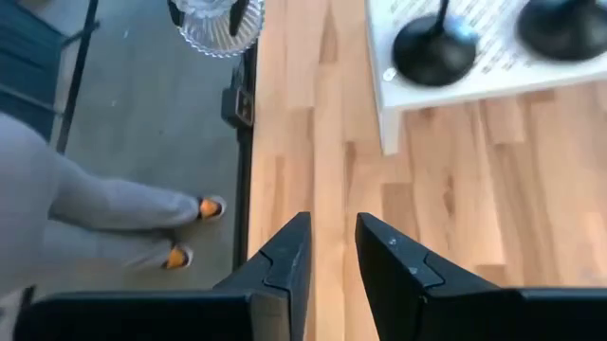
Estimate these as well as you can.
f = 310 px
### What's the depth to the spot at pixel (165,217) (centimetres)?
118 cm

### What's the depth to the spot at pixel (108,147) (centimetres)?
166 cm

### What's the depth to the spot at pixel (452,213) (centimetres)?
37 cm

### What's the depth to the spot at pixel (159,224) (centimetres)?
118 cm

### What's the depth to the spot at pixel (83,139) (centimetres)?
172 cm

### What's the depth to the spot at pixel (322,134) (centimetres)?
44 cm

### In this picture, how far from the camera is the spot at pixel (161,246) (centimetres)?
126 cm

